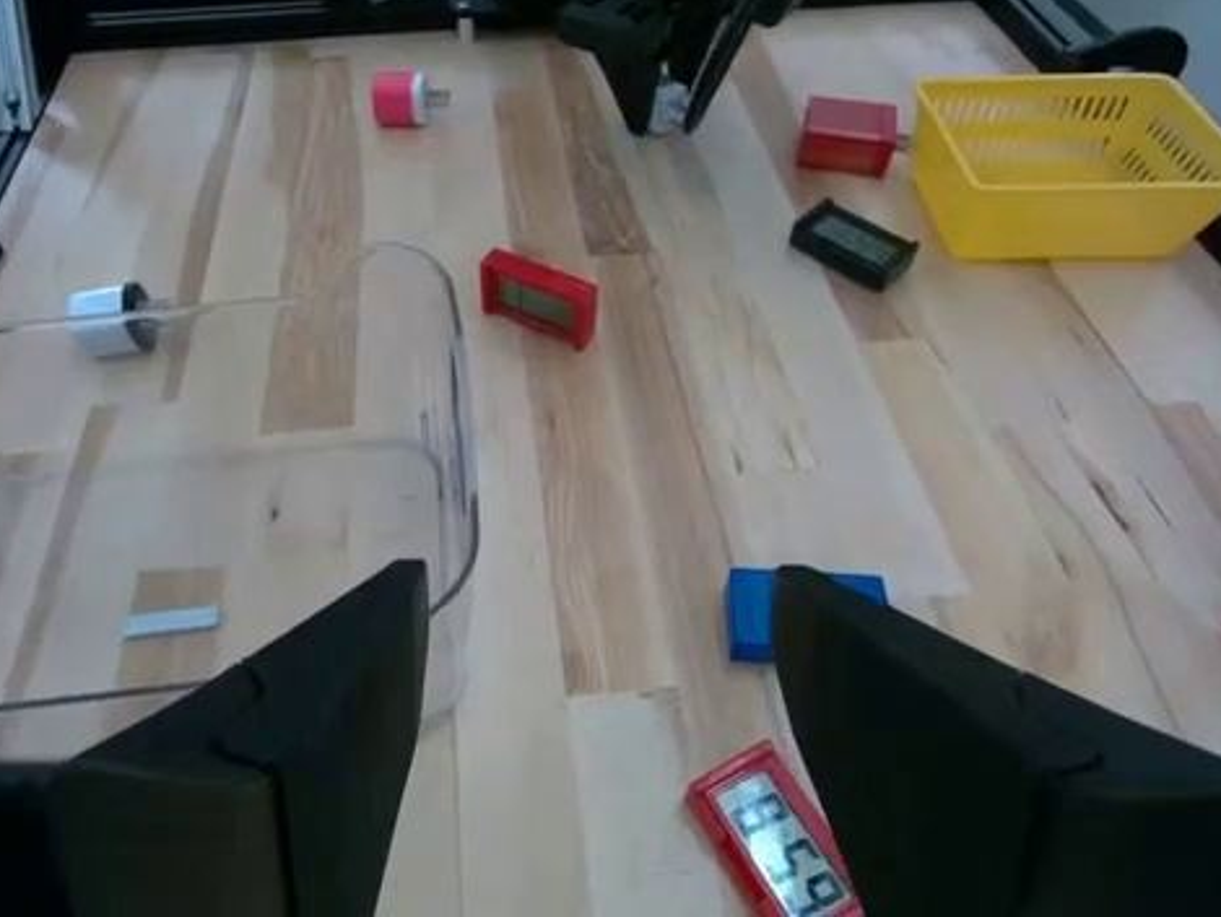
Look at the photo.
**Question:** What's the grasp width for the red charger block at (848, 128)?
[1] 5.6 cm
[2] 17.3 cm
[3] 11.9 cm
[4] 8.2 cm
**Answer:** [1]

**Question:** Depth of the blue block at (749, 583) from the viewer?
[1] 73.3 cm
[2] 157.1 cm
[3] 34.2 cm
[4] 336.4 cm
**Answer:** [3]

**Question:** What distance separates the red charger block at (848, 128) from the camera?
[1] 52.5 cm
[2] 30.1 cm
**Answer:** [1]

